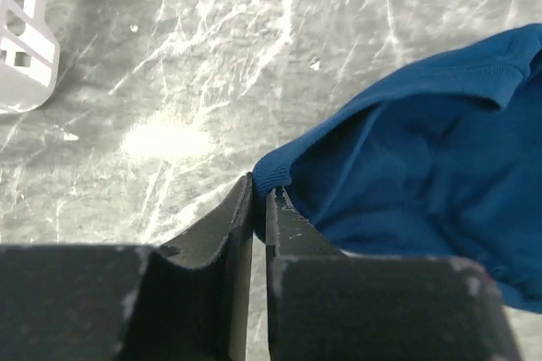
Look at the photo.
Do you need to move left to be aligned with the blue t-shirt seen at (447, 161)? Reply YES or NO.
Answer: NO
Tool tip moves 2 inches along its heading. Still short of the blue t-shirt seen at (447, 161) afterwards? Reply YES or NO.
Answer: YES
